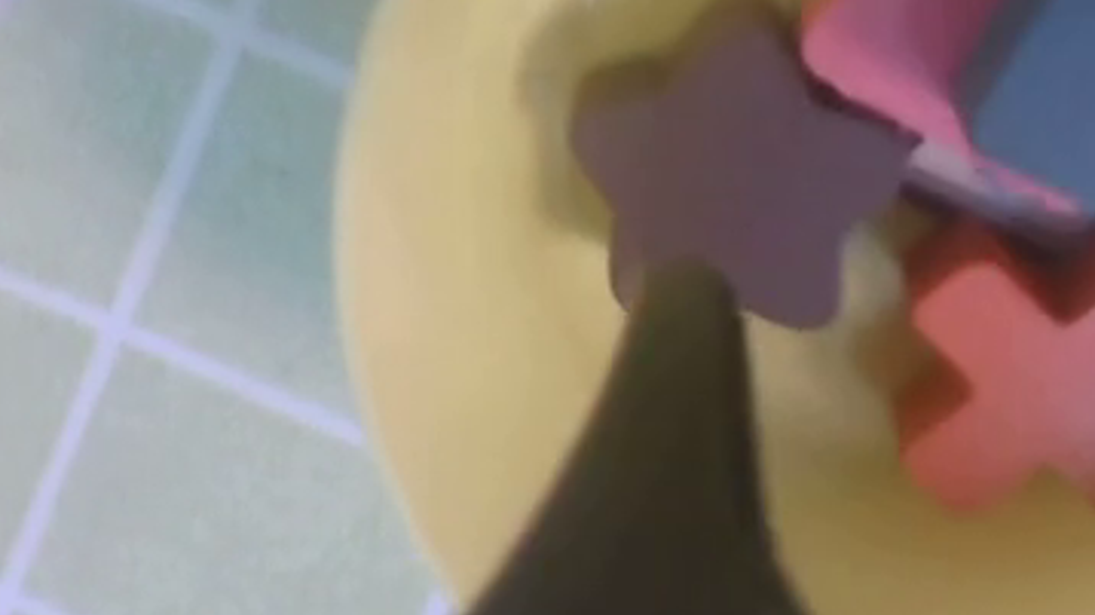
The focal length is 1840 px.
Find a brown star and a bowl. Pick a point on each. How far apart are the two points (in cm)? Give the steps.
Brown star: at (738, 160), depth ≈ 18.2 cm
Bowl: at (469, 53), depth ≈ 18.1 cm
Gap in the image plane ≈ 2.9 cm
Depth gap = 18.2 - 18.1 = 0.1 cm
Total distance = sqrt(gap in the image plane^2 + depth gap^2) = sqrt(2.9^2 + 0.1^2) = 2.9 cm
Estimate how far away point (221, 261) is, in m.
0.214
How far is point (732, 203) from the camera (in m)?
0.183
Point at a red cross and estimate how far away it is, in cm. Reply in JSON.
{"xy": [1047, 374], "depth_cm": 18.9}
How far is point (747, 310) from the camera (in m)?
0.186
